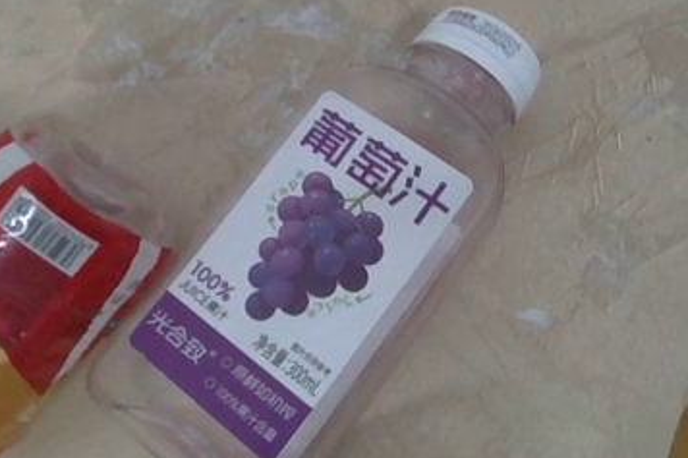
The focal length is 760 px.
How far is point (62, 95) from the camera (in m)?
0.29
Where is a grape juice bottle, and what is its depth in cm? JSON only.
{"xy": [275, 333], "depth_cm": 20.3}
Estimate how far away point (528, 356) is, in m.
0.23
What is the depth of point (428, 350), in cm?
23.5
